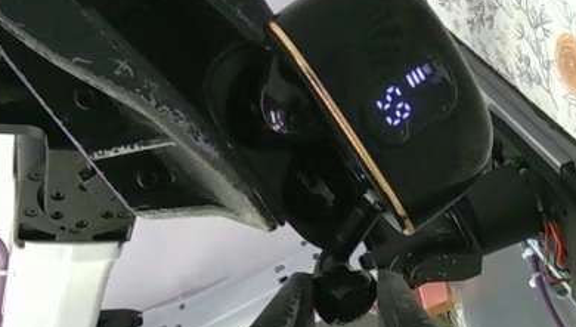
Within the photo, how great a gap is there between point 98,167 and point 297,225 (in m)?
0.083

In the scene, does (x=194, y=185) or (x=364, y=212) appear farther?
(x=194, y=185)

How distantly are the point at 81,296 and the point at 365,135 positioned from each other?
0.309 m

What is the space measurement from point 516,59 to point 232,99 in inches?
14.94

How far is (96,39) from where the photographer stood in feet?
0.549

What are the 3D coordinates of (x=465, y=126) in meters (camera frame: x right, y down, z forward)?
(0.037, -0.008, 0.130)

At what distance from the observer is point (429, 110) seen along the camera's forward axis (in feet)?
0.417

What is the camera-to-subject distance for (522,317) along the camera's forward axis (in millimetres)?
647

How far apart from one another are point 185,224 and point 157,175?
614 mm

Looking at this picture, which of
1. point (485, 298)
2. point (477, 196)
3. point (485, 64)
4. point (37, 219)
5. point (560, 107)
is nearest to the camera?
point (37, 219)

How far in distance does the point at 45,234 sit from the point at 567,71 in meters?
0.325

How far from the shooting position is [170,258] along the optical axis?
2.725 ft

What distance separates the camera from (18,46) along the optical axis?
0.618 ft

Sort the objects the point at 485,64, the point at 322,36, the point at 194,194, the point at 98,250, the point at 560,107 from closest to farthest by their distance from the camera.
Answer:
1. the point at 322,36
2. the point at 194,194
3. the point at 98,250
4. the point at 560,107
5. the point at 485,64

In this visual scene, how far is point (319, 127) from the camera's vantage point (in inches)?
5.45

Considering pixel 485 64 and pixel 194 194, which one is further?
pixel 485 64

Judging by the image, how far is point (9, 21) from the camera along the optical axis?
17.1cm

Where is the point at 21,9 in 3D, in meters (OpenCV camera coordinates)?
(-0.067, -0.039, 0.171)

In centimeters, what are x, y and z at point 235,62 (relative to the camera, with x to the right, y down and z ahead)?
(-1.2, -2.3, 14.9)

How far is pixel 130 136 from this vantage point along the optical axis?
193mm

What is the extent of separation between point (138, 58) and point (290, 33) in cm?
5.4

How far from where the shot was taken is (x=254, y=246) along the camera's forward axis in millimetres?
849

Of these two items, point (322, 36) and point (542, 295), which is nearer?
point (322, 36)
